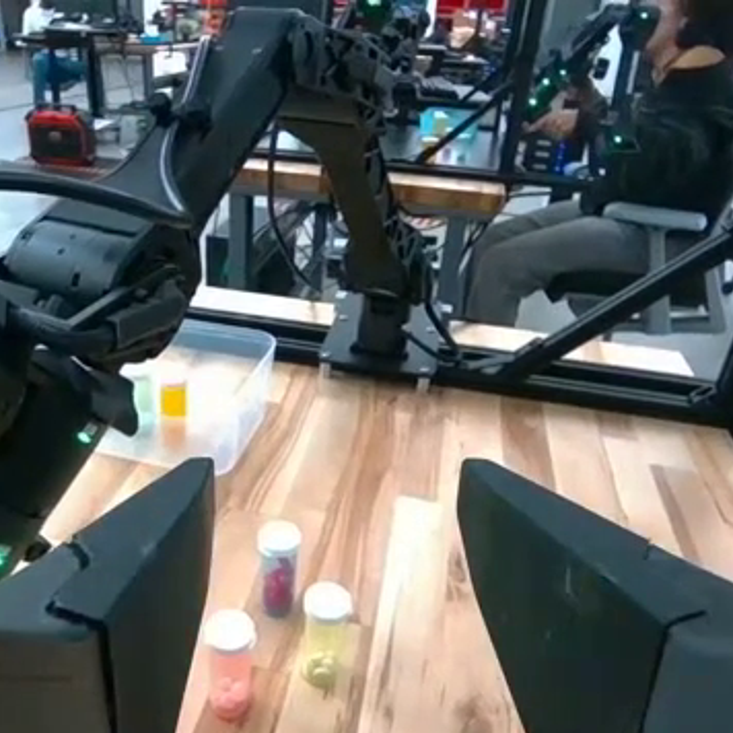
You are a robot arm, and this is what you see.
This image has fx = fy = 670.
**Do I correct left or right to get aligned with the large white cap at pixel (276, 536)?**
left

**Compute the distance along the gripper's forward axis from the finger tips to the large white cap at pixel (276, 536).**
10.8 inches

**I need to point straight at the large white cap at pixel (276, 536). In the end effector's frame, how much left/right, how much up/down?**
0.7 inches to the left, then 7.5 inches down

